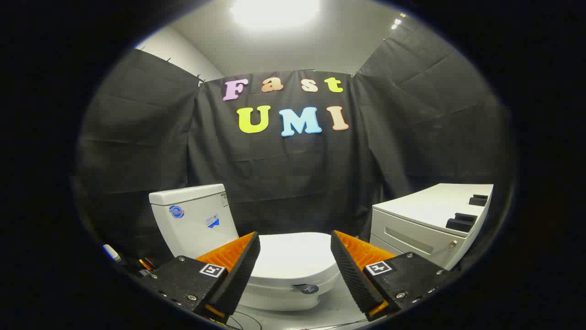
spatial distance the tank @ (192, 219) to pixel (203, 238): 3.3 inches.
closer: pixel (273, 135) or the tank @ (192, 219): The tank @ (192, 219).
pixel (186, 146) distance from lens: 39.4 inches.
